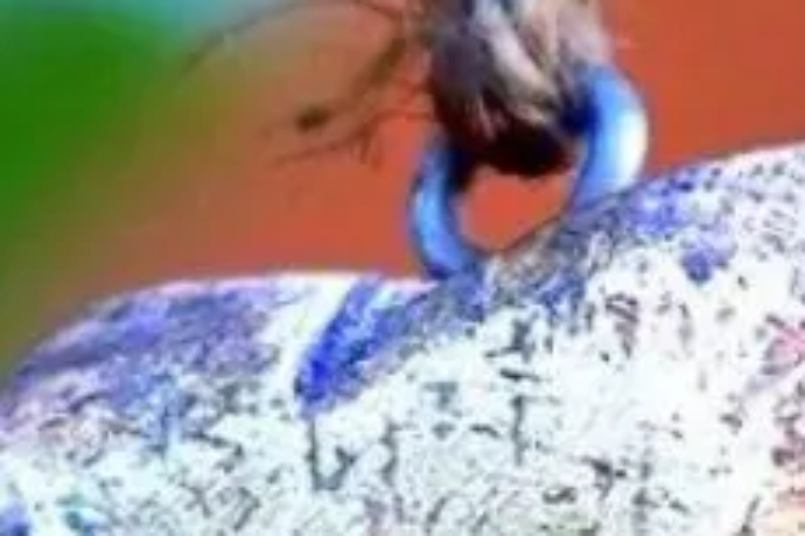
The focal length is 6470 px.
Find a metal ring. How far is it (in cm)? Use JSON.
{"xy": [593, 180], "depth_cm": 31.0}
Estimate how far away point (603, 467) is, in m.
0.294
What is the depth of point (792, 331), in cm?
29.7
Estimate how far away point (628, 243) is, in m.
0.300
